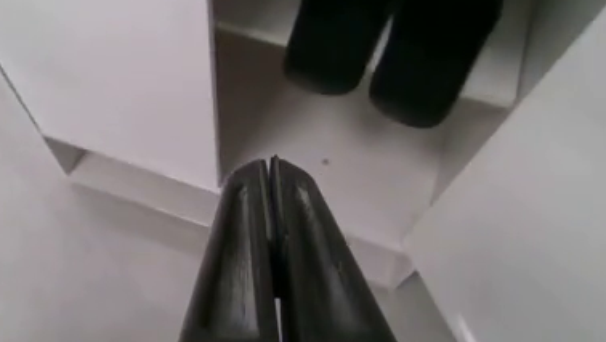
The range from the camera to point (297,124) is 76.9cm.
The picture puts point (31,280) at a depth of 74.4cm.
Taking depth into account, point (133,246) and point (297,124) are 30.8cm apart.
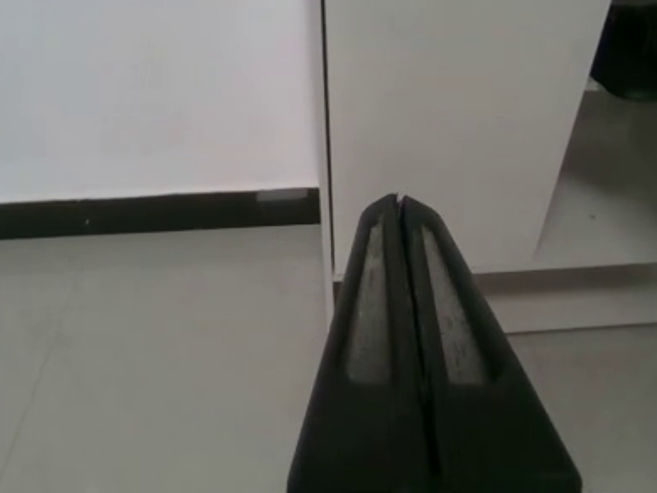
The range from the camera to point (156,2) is 71.8cm.
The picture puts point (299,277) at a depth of 86.7cm.
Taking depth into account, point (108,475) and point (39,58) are 55.0cm apart.
